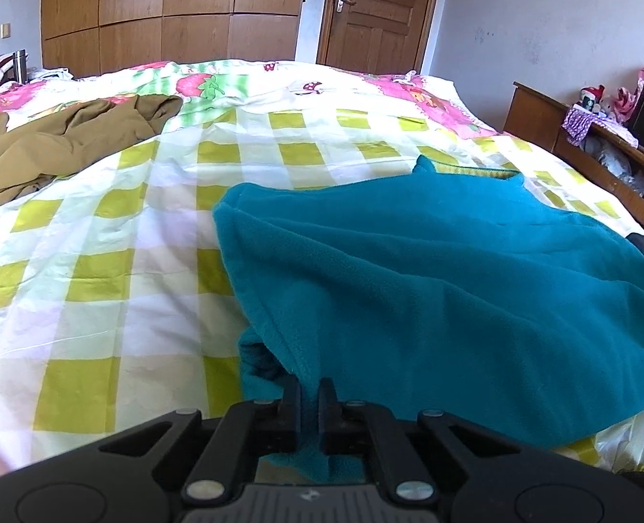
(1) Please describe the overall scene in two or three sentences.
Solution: The view shows a bedroom in which a bed with checked and patterned bedding holds a large teal cloth item and a crumpled brown garment. A black two-jawed gripper reaches in from the bottom edge and meets the near edge of the teal fabric. Wooden panelled furniture, a brown door and a wooden unit holding small items are visible in the background.
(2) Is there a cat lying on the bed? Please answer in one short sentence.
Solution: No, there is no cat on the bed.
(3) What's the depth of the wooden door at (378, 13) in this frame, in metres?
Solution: 2.339
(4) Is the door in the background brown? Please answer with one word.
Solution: Yes
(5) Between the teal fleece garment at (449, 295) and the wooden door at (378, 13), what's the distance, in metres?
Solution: 2.980
